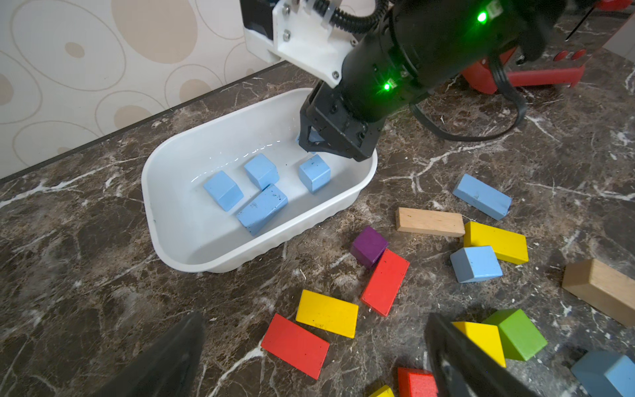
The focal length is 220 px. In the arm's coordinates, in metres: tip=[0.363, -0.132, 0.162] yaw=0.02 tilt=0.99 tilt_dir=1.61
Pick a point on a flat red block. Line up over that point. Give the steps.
Flat red block: pixel (295, 345)
Where the gripper would land: (319, 329)
Error right in the image ~ -0.022 m
Error up in the image ~ -0.013 m
Image right, in the arm's axes = (cos(yaw), sin(yaw)) = (cos(0.02), sin(0.02)) = (1.000, 0.020)
Image up, in the arm's axes = (-sin(yaw), cos(yaw)) = (-0.020, 1.000)
Move = error right * image right + error up * image up = -0.022 * (1.000, 0.020) + (-0.013) * (-0.020, 1.000) = (-0.022, -0.013) m
New position = tip + move = (0.363, -0.132) + (-0.022, -0.013) = (0.341, -0.145) m
Distance to move = sqrt((-0.022)**2 + (-0.013)**2) = 0.026 m
Lined up before the move (within 0.02 m)? 0.026 >= 0.02, so no
